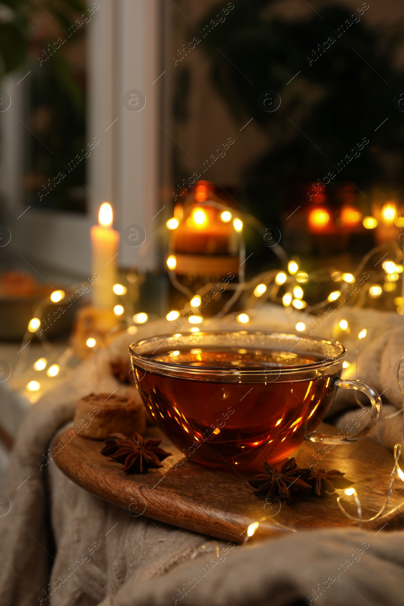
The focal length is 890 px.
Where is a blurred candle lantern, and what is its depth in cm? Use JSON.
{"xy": [203, 240], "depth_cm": 74.8}
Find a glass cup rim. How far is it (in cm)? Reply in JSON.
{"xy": [238, 374], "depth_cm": 41.5}
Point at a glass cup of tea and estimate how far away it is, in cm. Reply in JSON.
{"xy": [243, 393], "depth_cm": 41.6}
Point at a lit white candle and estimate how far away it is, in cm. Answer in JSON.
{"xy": [104, 259], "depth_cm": 75.6}
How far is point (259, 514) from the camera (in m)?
0.396
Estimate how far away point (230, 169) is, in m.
0.828
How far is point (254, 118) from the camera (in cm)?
78.4
